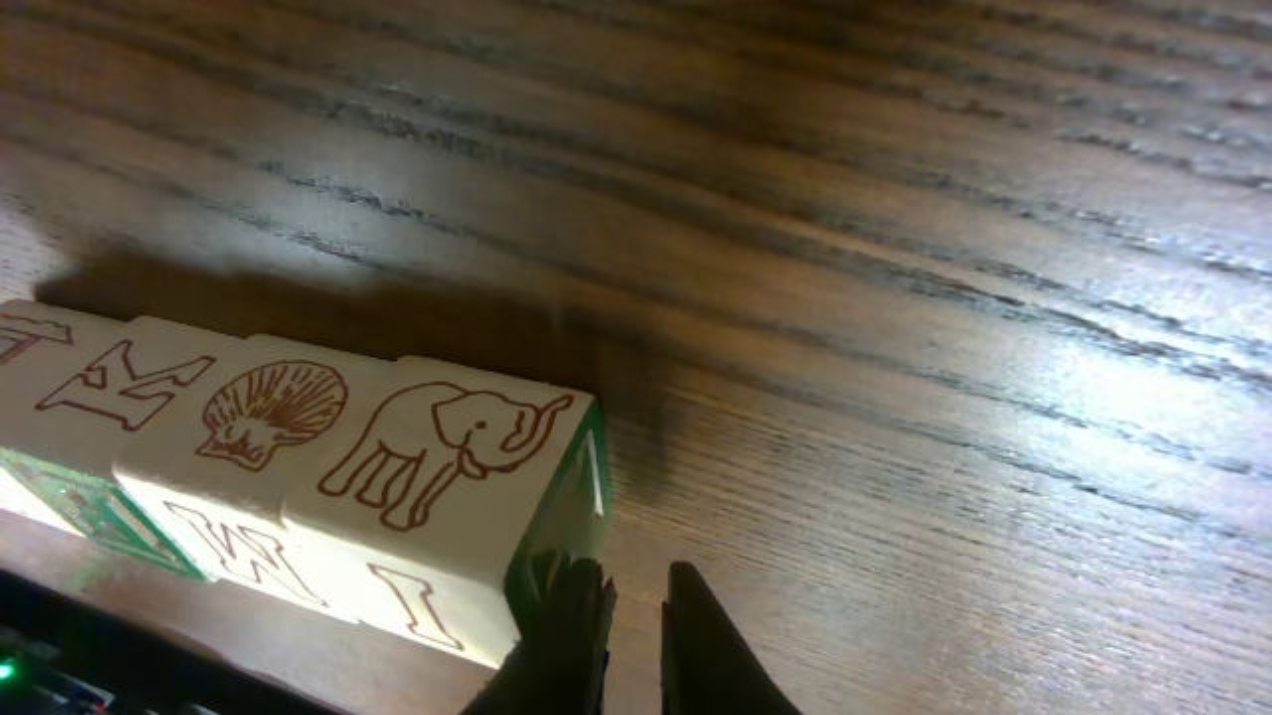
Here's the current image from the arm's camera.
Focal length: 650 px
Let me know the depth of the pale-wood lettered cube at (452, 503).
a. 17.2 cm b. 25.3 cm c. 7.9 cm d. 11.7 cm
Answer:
c.
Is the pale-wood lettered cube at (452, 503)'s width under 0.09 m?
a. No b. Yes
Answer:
b.
